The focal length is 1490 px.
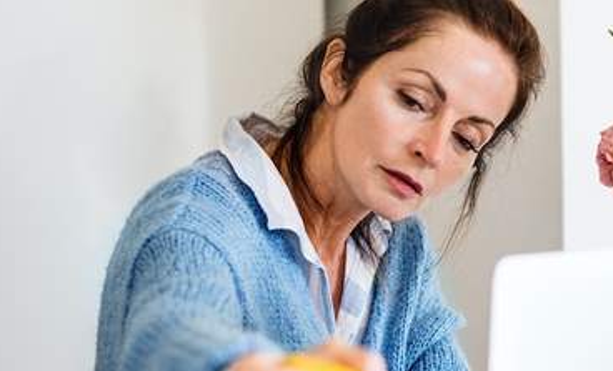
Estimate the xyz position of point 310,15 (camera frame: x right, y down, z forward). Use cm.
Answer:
(1, -29, 259)

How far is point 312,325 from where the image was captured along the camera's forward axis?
158 centimetres

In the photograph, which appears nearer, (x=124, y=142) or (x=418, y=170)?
(x=418, y=170)

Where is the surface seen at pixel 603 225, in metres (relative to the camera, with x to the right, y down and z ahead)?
(0.44, 0.06, 2.18)

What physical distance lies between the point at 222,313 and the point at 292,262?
1.56 ft

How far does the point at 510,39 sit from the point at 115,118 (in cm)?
94

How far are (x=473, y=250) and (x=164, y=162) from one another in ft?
1.74

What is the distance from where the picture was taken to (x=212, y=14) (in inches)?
99.0

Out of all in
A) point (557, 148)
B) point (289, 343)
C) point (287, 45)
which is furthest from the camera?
point (287, 45)

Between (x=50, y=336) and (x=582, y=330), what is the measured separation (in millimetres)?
1552

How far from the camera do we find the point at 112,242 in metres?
2.42

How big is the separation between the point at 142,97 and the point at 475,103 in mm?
964

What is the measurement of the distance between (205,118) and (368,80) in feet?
2.99

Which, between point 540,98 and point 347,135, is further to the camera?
point 540,98

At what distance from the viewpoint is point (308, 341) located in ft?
5.12

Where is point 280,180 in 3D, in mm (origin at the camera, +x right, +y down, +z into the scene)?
(-27, -5, 1574)

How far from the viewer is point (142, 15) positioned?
96.9 inches

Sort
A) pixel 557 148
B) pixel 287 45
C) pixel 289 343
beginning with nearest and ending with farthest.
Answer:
1. pixel 289 343
2. pixel 557 148
3. pixel 287 45

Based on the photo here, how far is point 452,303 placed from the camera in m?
2.45

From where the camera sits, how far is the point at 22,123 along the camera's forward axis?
7.79 ft

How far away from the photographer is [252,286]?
1495 millimetres

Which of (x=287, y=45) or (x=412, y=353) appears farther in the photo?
(x=287, y=45)

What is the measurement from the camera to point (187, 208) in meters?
1.37
